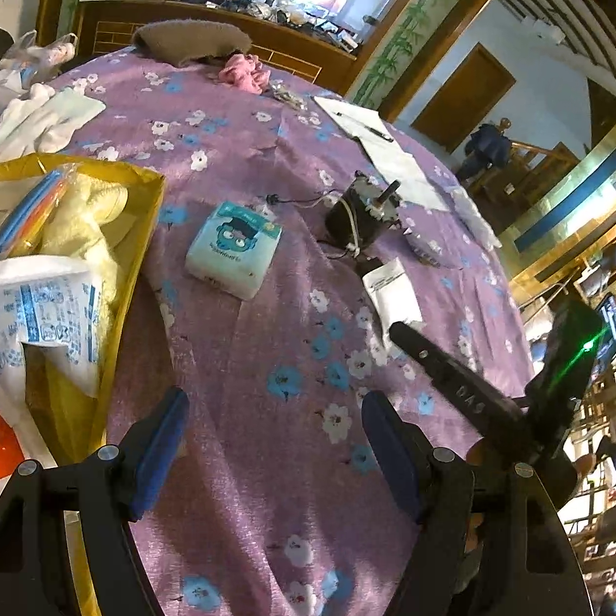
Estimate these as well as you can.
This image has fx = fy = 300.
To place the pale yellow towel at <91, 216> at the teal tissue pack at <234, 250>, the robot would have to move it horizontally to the right in the image.
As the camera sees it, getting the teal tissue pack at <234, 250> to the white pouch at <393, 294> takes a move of 13 cm right, 3 cm down and 5 cm forward.
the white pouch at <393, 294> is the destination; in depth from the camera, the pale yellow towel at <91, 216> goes farther
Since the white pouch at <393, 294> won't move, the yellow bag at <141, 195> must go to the right in the image to meet it.
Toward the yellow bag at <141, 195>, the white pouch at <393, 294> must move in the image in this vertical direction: up.
